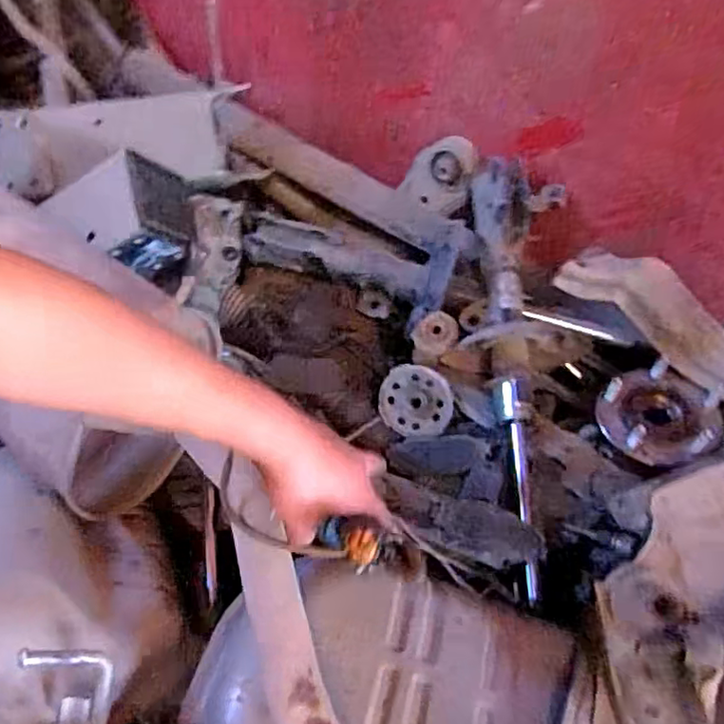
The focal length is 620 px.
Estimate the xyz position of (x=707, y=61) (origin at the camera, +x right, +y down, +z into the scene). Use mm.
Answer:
(341, -294, 737)

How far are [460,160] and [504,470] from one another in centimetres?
44.5

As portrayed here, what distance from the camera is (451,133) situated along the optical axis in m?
0.941

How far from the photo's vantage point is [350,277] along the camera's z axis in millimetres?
923

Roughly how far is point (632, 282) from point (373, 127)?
0.478 m

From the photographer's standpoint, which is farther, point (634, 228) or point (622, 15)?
point (634, 228)

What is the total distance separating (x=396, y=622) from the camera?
0.538 metres

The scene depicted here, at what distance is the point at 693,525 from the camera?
67.5 centimetres

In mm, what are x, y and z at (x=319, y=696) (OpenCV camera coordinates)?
(-31, 246, 423)

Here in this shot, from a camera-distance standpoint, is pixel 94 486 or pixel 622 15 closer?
pixel 94 486

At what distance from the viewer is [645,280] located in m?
0.739

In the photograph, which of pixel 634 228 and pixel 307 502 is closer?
pixel 307 502

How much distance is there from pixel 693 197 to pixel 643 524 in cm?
38.1

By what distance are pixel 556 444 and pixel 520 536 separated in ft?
0.436

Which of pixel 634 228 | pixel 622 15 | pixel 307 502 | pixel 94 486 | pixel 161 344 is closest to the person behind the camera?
pixel 161 344

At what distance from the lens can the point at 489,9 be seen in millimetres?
838

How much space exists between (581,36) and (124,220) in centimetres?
56.8

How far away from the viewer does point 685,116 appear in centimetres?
77.2

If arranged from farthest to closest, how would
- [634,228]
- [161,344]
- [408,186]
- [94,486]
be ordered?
[408,186] → [634,228] → [94,486] → [161,344]

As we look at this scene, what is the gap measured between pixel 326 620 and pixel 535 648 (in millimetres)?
209

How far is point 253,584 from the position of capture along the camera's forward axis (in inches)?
18.51

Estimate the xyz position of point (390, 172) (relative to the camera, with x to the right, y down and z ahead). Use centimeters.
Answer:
(3.4, -28.1, 101.7)

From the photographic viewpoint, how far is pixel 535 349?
853mm
